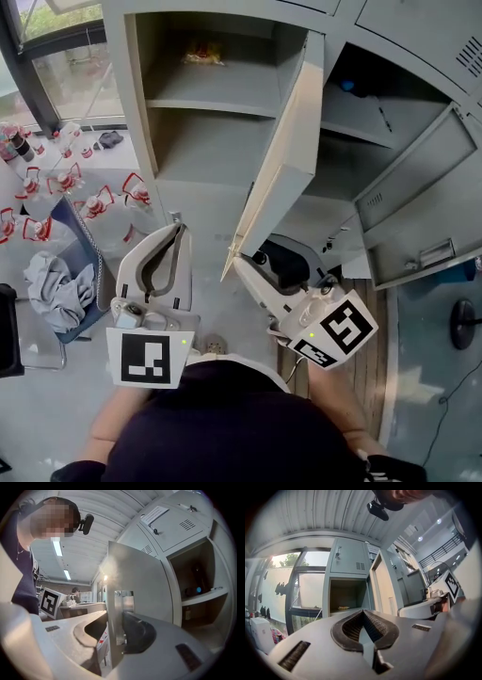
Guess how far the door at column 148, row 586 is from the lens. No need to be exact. Somewhere near 129 millimetres.
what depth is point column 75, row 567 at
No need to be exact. Roughly 2425 millimetres.
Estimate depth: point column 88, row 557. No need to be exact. 1951 millimetres, roughly.
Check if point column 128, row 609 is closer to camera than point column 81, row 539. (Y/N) Y.
